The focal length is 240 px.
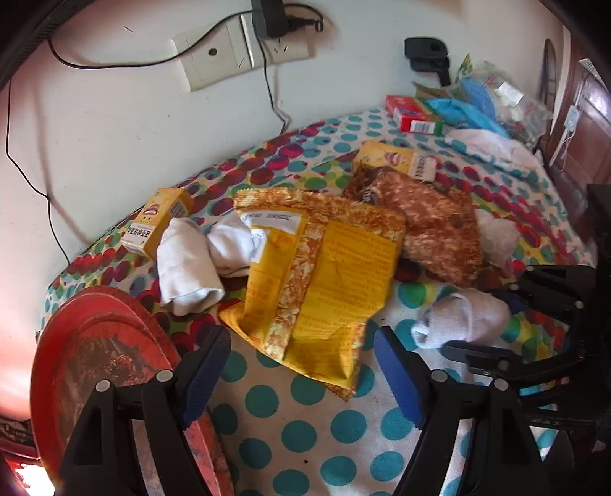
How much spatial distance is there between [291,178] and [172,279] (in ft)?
0.571

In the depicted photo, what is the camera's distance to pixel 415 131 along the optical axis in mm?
289

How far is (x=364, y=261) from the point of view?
12.5cm

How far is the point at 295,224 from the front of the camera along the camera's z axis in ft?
0.400

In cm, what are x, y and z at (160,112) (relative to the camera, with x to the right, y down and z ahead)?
(-17.8, -19.0, 21.0)

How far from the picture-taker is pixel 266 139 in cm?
32.3

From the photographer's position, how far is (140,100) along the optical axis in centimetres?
18.2

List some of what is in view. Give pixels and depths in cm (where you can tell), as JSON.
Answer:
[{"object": "red plate", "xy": [103, 343]}, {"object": "polka-dot cloth", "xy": [290, 415], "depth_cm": 13.5}, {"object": "red box", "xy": [410, 112], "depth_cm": 28.1}]

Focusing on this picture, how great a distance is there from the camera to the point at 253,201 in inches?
5.27

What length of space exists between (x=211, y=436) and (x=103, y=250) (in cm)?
29.6

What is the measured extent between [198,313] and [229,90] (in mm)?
276

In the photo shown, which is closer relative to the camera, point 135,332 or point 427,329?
point 427,329

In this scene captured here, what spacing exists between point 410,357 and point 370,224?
3.08 inches

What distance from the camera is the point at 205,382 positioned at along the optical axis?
76 millimetres

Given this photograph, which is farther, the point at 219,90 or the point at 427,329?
the point at 219,90

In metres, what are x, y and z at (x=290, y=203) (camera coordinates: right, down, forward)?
(-0.006, -0.034, 0.130)

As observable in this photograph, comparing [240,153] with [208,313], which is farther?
[240,153]

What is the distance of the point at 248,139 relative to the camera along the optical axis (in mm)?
309
